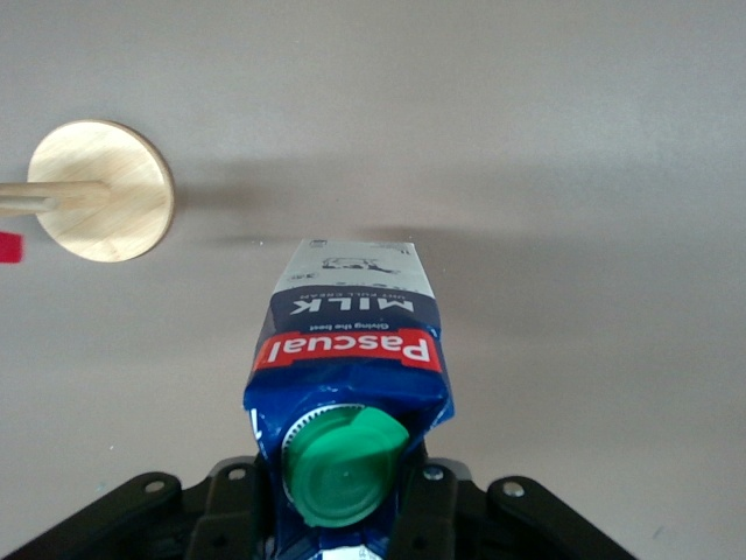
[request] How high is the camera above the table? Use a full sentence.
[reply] The lens's height over the table is 42.5 centimetres.
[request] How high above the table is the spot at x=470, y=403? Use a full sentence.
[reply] Measured up from the table, the spot at x=470, y=403 is at 0.0 centimetres.
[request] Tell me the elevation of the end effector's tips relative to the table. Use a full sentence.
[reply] To bring its tips level with the table, the hand must descend 28.0 centimetres.
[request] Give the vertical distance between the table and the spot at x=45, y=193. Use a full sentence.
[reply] Relative to the table, the height of the spot at x=45, y=193 is 8.1 centimetres.
